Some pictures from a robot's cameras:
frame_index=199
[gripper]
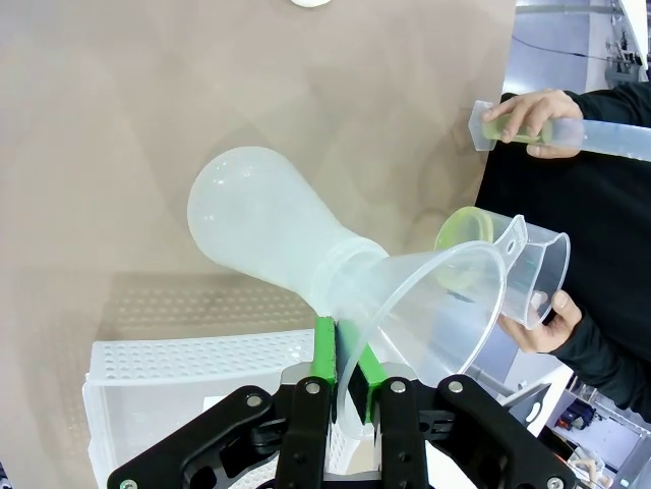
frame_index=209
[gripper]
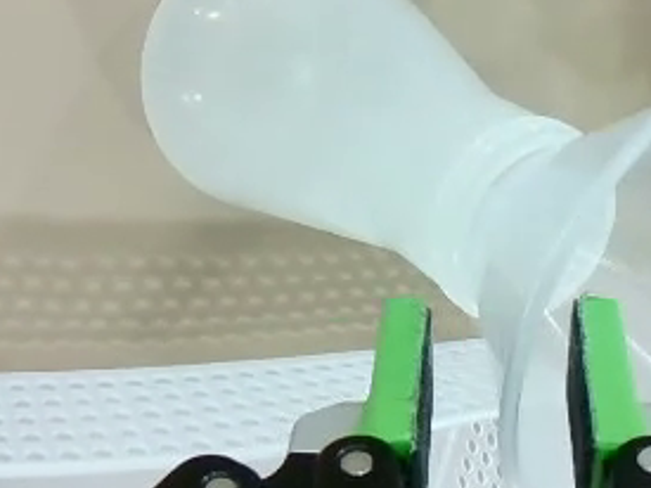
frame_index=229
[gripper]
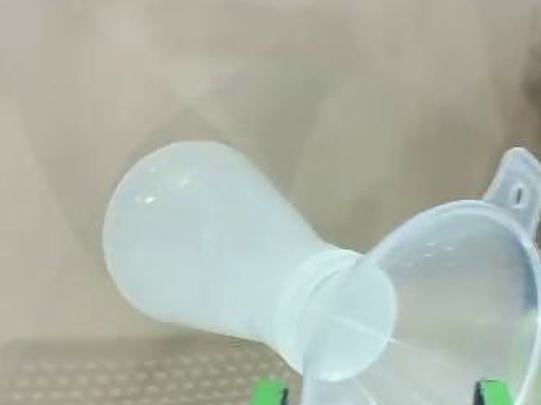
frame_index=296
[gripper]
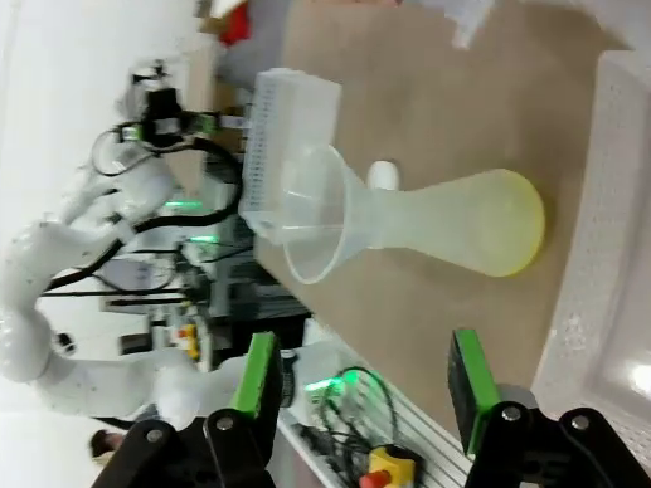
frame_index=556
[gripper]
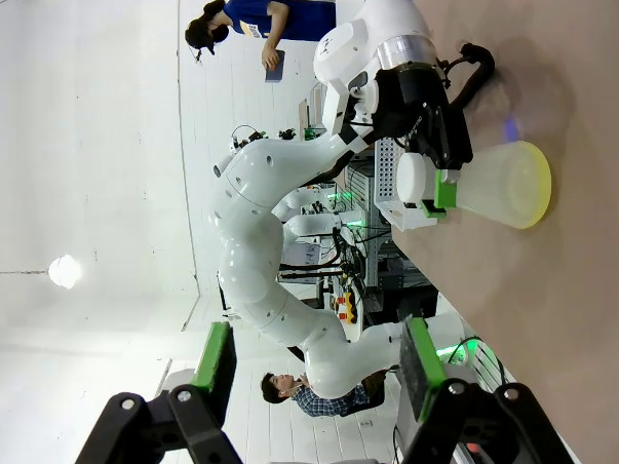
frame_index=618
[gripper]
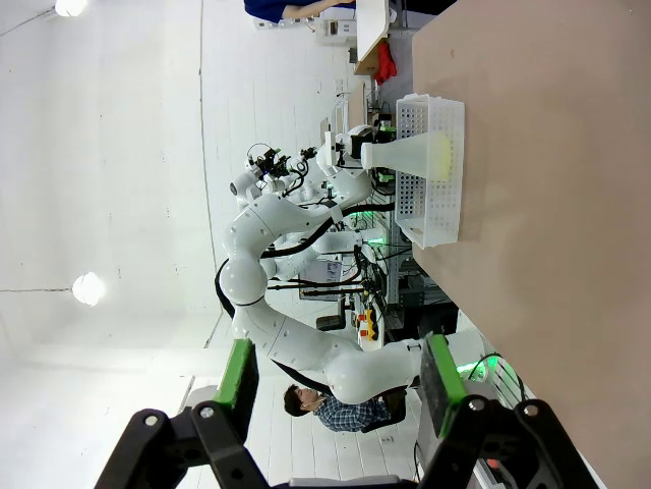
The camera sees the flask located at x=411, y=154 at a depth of 70.3 cm.
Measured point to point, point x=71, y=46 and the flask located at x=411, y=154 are 444.8 cm apart.
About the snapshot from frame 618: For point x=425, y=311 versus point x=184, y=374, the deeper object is point x=184, y=374.
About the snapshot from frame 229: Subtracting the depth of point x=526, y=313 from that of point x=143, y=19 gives 13.5 cm.
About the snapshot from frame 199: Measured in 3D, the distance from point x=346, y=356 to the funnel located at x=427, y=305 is 6.9 cm.
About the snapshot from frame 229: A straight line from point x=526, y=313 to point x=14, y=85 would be 26.5 cm long.
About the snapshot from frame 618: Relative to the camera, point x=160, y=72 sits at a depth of 340.2 cm.
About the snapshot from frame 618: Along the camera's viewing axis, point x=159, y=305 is 419.3 cm out.
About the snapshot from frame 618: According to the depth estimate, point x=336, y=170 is 84.8 cm from the camera.
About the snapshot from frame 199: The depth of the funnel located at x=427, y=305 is 17.7 cm.
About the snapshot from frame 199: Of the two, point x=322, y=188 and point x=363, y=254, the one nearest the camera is point x=363, y=254.
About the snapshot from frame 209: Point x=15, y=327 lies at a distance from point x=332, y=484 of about 25.0 cm.
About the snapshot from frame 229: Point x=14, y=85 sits 29.4 cm from the camera.
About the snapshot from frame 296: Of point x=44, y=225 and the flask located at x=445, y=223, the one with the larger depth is point x=44, y=225.
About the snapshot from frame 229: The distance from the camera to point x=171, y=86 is 33.3 cm.
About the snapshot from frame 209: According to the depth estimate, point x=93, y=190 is 31.2 cm from the camera.
